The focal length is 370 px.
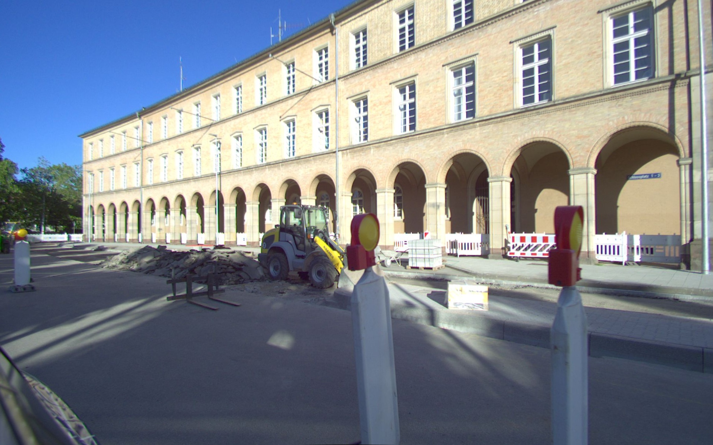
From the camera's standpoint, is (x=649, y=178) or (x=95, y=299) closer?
(x=95, y=299)

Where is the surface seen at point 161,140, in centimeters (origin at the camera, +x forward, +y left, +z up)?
(3694, 1891, 782)

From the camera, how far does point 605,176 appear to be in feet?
50.9

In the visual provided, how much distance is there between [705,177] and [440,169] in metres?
9.02

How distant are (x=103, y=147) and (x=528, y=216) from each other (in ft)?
159

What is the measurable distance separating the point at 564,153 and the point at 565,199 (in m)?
1.98

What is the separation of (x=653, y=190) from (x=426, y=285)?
34.5ft

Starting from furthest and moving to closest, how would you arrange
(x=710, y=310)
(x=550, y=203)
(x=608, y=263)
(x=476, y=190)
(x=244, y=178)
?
(x=244, y=178) → (x=476, y=190) → (x=550, y=203) → (x=608, y=263) → (x=710, y=310)

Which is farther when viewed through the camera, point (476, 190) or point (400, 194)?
point (400, 194)

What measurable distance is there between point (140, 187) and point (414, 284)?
37.9m

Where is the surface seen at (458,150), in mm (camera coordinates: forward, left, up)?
(16720, -4848, 3098)

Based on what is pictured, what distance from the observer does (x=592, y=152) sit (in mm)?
13153

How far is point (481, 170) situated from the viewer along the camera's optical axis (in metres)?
19.3

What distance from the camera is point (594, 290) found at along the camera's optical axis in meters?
9.50

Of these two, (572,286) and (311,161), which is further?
(311,161)

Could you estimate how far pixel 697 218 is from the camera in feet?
36.9

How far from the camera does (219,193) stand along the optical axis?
104 feet

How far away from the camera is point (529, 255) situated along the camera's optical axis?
1451 cm

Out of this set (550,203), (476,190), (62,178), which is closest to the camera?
(550,203)

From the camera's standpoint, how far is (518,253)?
1486cm

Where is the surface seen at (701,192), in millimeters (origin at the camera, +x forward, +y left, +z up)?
(11118, -10510, 844)

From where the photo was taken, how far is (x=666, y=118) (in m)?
11.7

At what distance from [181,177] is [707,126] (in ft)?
117
